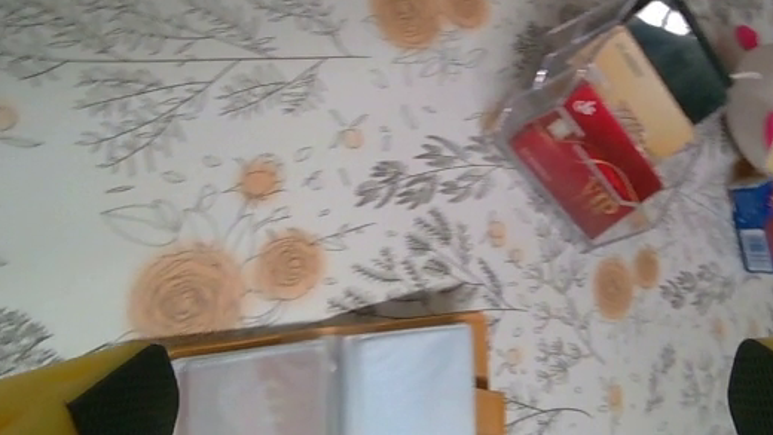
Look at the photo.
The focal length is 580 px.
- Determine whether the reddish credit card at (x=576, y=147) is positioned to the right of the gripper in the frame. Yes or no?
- yes
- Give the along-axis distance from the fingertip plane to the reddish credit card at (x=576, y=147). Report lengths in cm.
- about 22.4 cm
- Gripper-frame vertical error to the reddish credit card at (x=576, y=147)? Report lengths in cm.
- down 6.5 cm
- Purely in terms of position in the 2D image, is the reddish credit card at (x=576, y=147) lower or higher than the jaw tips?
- higher
